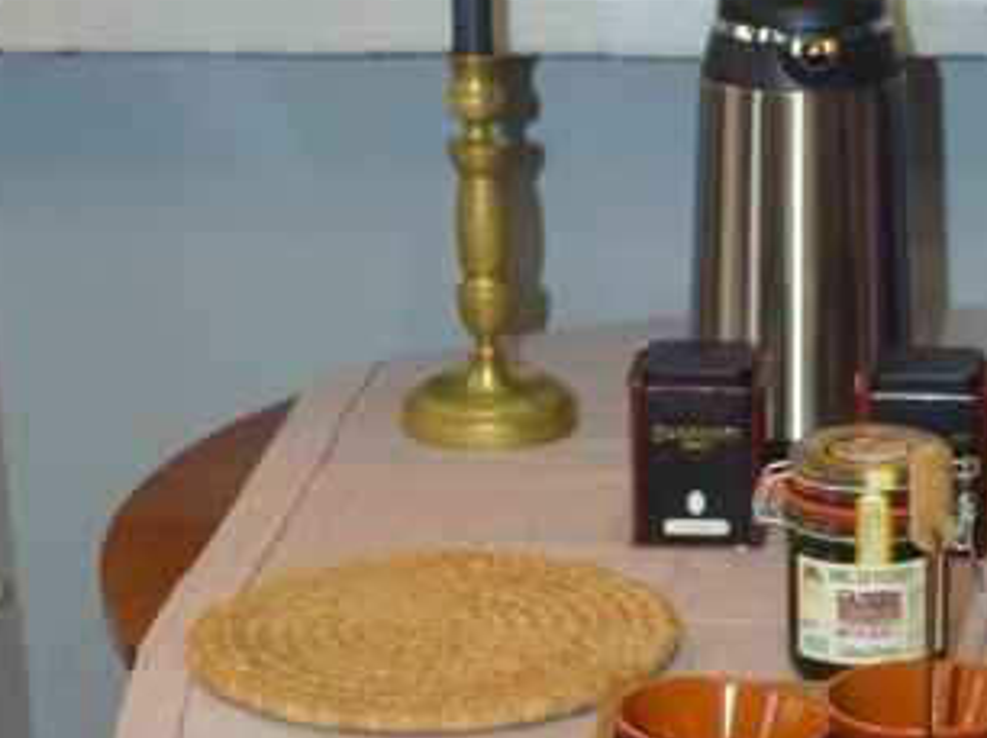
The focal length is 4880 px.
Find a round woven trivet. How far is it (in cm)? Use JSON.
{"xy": [430, 642], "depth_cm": 212.9}
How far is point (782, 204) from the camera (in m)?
2.316
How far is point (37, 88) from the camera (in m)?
2.667
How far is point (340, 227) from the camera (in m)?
2.720
